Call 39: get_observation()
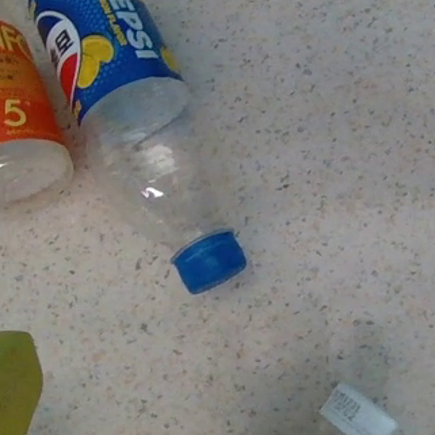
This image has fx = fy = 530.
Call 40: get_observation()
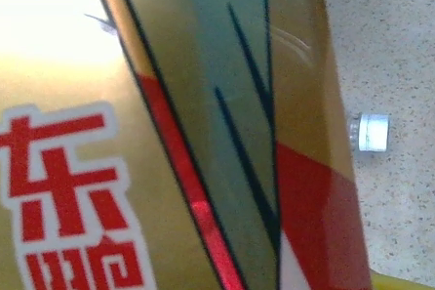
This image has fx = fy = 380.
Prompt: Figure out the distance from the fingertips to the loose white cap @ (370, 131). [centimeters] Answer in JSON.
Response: {"estimate_cm": 24.8}

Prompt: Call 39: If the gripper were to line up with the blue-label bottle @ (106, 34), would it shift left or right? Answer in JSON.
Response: {"estimate": "left"}

